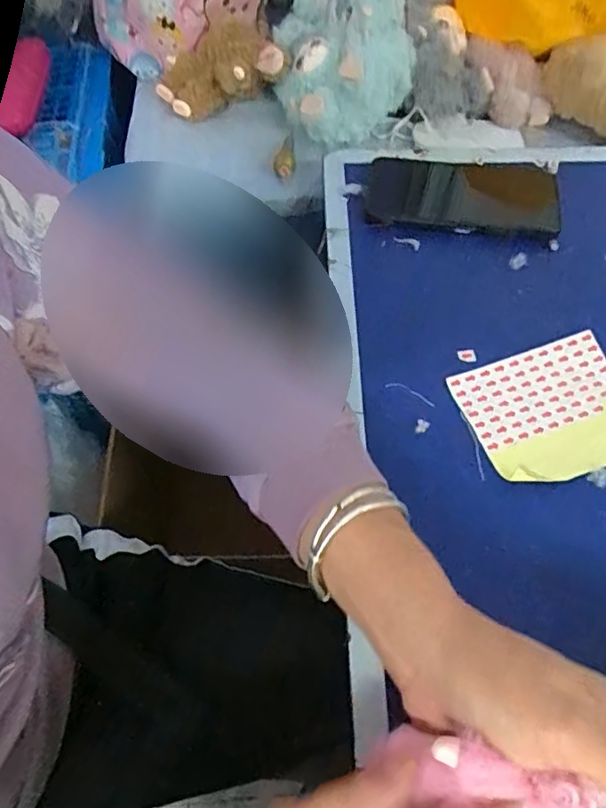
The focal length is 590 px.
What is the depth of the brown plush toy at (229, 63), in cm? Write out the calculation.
Opposite edges: (173, 112), (264, 33)
True size across the view: about 12.8 cm
Size in the image = sqrt((264 - 173)^2 + (112 - 33)^2) = 121 px
Depth = focal length * true size / size in the image = 590 * 12.8 / 121 = 62.4 cm
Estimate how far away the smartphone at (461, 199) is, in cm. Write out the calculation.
Opposite edges: (365, 189), (560, 203)
True size across the view: about 17.6 cm
Size in the image = sqrt((560 - 365)^2 + (203 - 189)^2) = 196 px
Depth = focal length * true size / size in the image = 590 * 17.6 / 196 = 53.0 cm
